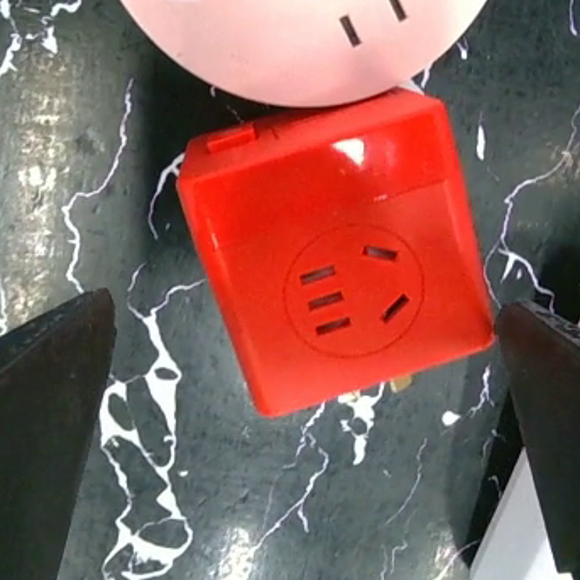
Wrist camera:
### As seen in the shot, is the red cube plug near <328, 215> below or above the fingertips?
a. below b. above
b

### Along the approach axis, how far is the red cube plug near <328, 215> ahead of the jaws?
0.9cm

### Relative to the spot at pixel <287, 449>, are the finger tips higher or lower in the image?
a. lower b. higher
b

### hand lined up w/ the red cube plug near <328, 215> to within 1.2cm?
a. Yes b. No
b

